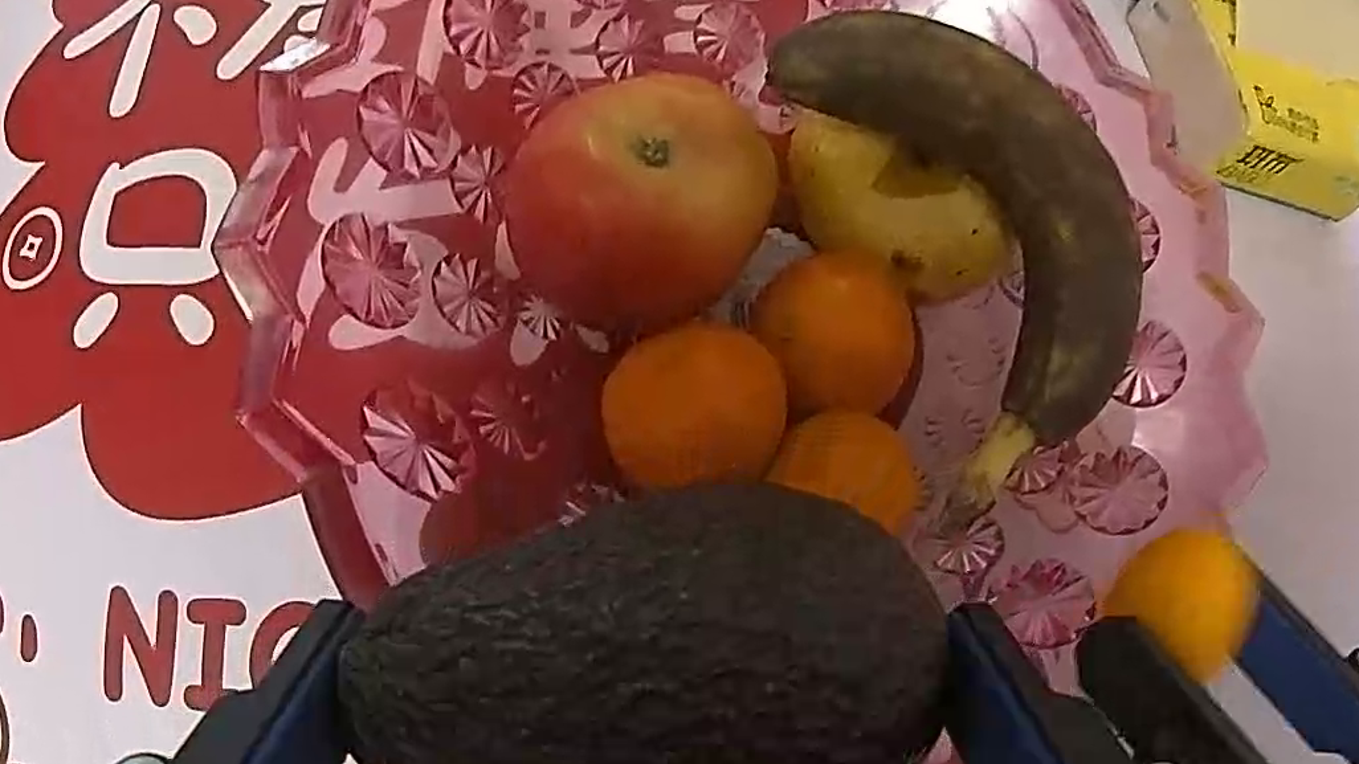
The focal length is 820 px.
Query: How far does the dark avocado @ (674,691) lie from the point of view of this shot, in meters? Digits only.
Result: 0.083
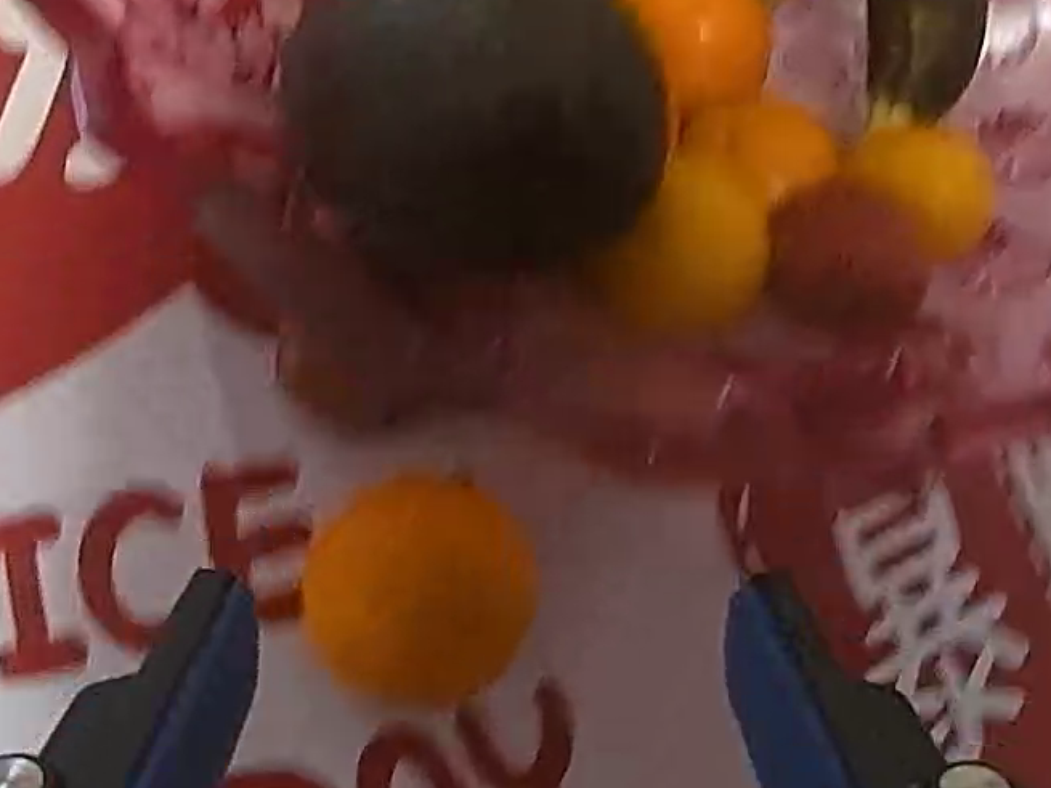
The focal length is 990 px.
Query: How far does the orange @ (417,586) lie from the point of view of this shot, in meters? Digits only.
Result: 0.152
